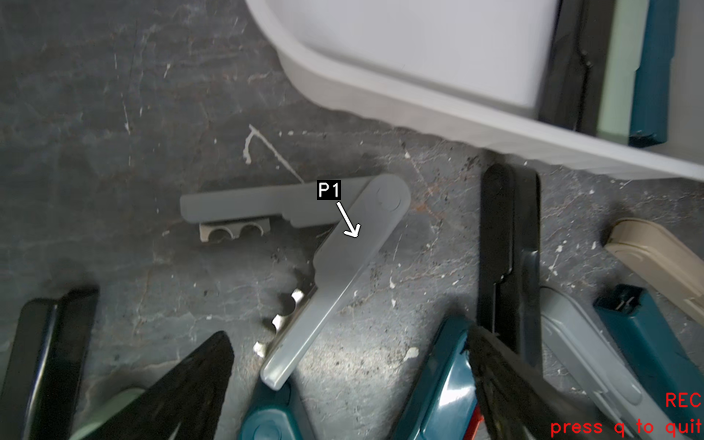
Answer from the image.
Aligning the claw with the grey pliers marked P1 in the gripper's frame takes 2 millimetres right and 5 millimetres up.
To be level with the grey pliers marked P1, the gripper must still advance 69 millimetres.
